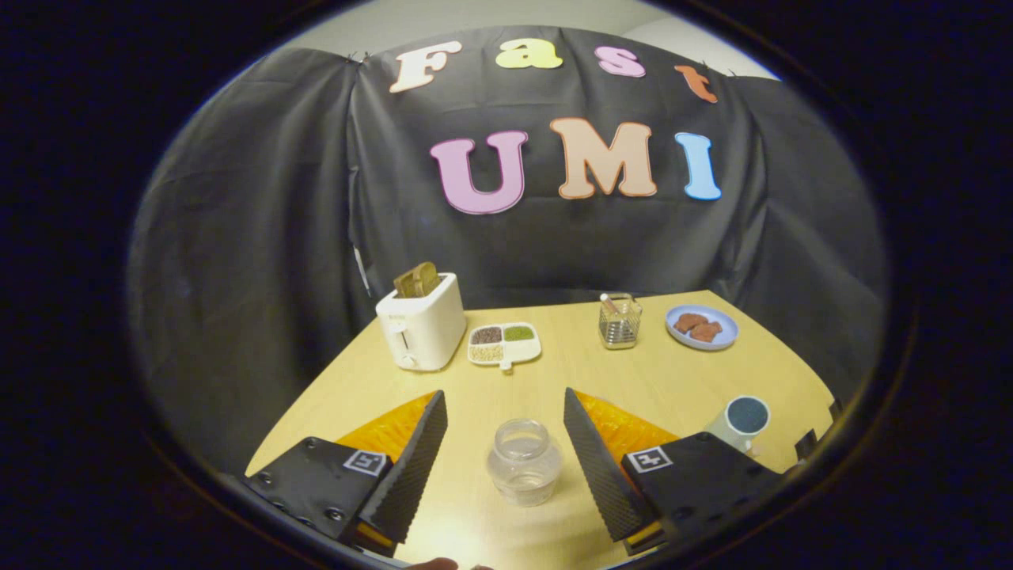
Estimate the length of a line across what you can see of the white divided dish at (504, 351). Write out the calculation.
Actual size ≈ 15.1 cm
Opposite edges: (468, 349), (540, 344)
Apparent size = √((540 - 468)² + (349 - 344)²) = 72 px
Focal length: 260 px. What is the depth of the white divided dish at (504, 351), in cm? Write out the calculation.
Distance from the camera = focal length × actual size / apparent size = 260 × 15.1 / 72 = 54.5 cm
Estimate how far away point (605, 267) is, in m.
0.799
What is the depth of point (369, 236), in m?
0.737
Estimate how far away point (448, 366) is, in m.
0.483
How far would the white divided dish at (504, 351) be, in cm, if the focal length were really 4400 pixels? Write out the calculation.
Distance from the camera = focal length × actual size / apparent size = 4400 × 15.1 / 72 = 922.8 cm
